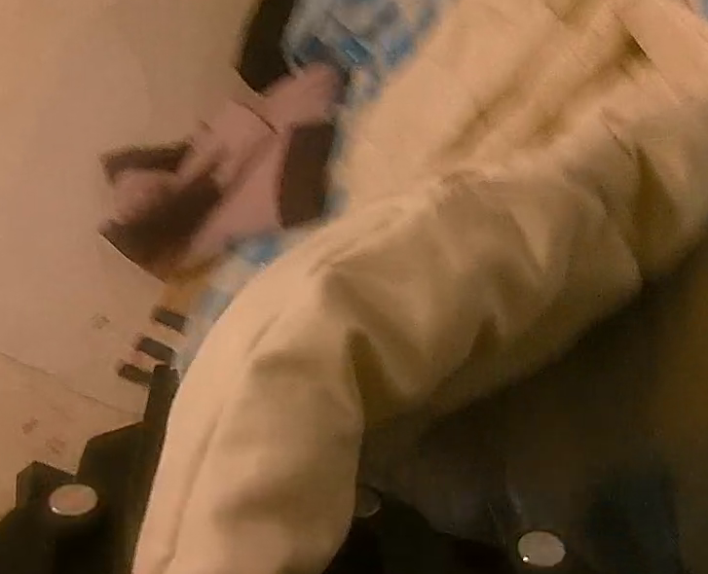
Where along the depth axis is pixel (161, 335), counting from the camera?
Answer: 1117 mm
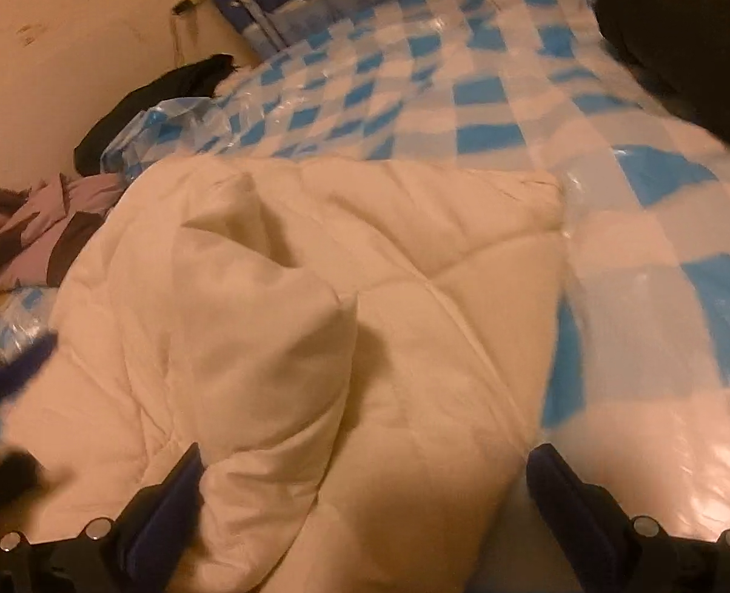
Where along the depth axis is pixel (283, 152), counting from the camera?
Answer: 546 mm
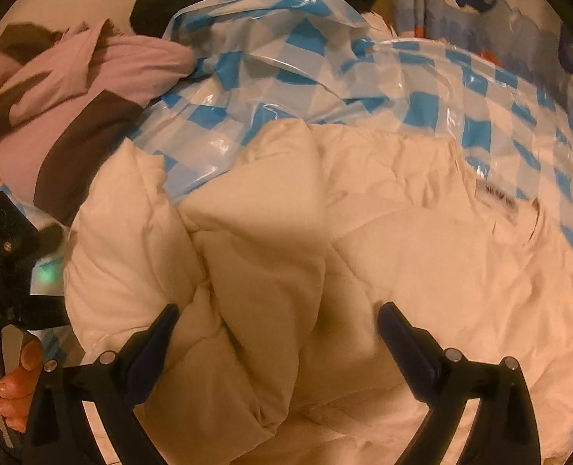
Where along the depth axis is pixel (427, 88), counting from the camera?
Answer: 228 mm
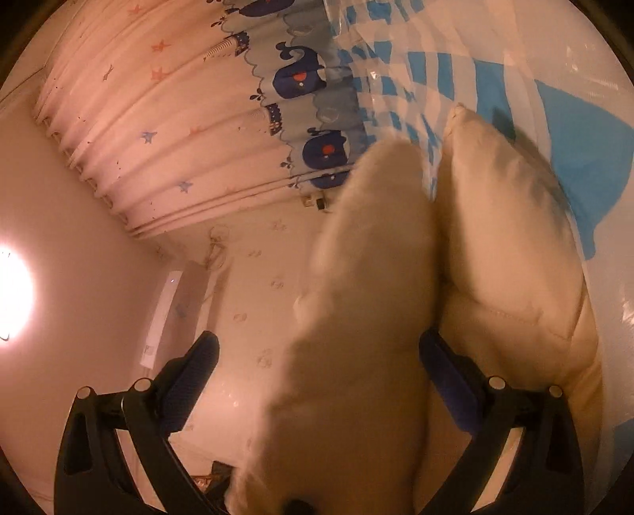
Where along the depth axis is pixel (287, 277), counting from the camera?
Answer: 1661 mm
